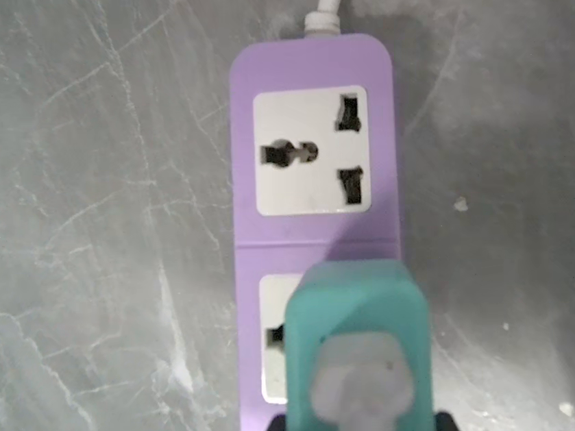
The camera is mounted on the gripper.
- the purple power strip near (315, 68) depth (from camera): 117 mm.
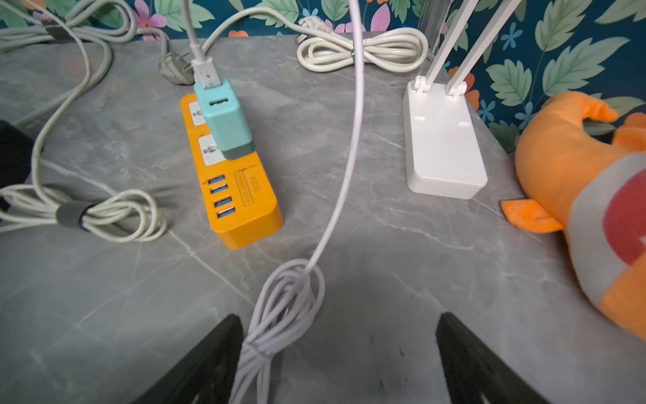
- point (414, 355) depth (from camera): 151 mm.
